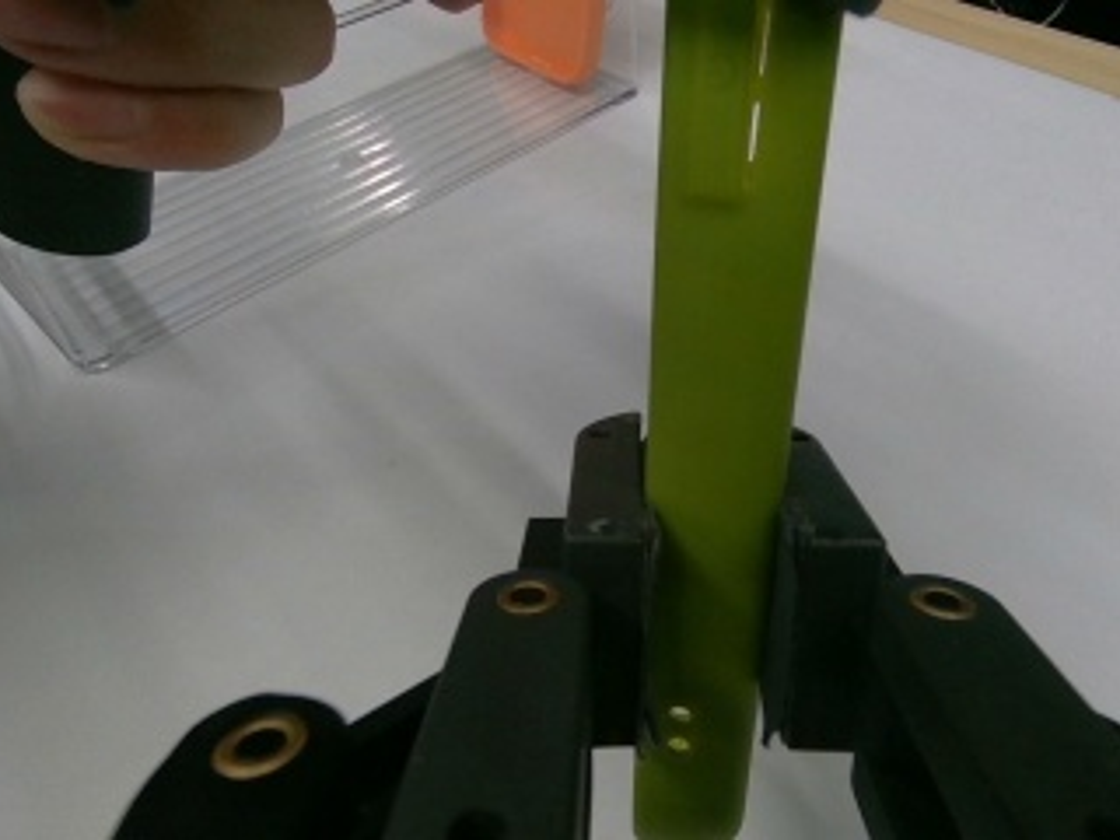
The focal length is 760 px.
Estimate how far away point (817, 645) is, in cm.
7.5
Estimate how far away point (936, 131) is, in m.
0.308
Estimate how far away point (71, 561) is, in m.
0.201
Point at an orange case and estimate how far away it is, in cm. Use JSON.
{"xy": [547, 33], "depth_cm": 34.0}
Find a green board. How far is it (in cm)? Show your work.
Position in the image: (705, 369)
Endpoints: (649, 415), (789, 422)
Size in pixels = √((789 − 649)² + (422 − 415)²) = 140 px
Actual size ≈ 1.4 cm
Depth = focal length × actual size / size in pixels = 760 × 1.4 / 140 = 7.6 cm
